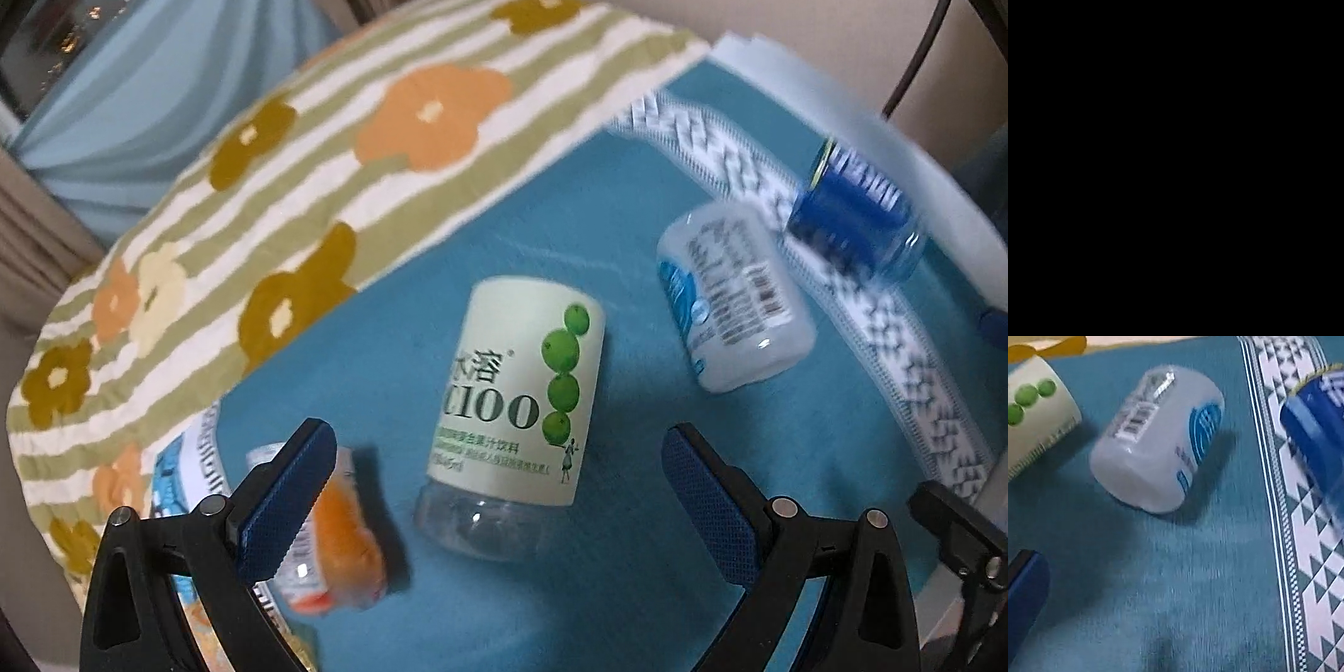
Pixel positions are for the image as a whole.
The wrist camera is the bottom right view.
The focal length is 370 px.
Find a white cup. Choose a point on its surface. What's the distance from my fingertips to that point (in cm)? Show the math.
Where the fingertips would meet: pixel (1204, 552), depth ~ 12.9 cm
White cup: pixel (1158, 438), depth ~ 19.4 cm
Ahead = object depth - fingertip depth = 19.4 - 12.9 = 6.5 cm
Right of the fingertips ~ -2.4 cm
Down from the fingertips ~ -4.3 cm
Distance = sqrt(ahead**2 + right**2 + down**2) = sqrt(6.5**2 + (-2.4)**2 + (-4.3)**2) = 8.2 cm
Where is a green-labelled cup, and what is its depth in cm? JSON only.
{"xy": [1032, 414], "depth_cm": 22.5}
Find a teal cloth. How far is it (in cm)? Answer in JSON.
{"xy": [1140, 641], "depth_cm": 18.4}
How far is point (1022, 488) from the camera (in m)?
0.250
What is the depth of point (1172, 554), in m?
0.215
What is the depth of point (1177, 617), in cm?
19.2
